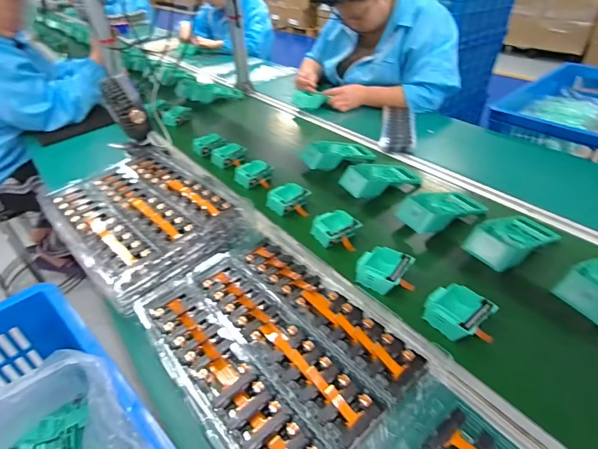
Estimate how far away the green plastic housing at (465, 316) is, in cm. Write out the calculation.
Opposite edges: (425, 301), (482, 335)
Real size ≈ 10.1 cm
Apparent size = √((482 − 425)² + (335 − 301)²) = 66 px
Focal length ≈ 360 px
Distance from the camera = focal length × real size ÷ apparent size = 360 × 10.1 ÷ 66 = 55.1 cm
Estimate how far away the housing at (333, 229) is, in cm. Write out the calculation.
Opposite edges: (312, 236), (358, 220)
Real size ≈ 9.6 cm
Apparent size = √((358 − 312)² + (236 − 220)²) = 49 px
Distance from the camera = focal length × real size ÷ apparent size = 360 × 9.6 ÷ 49 = 70.5 cm
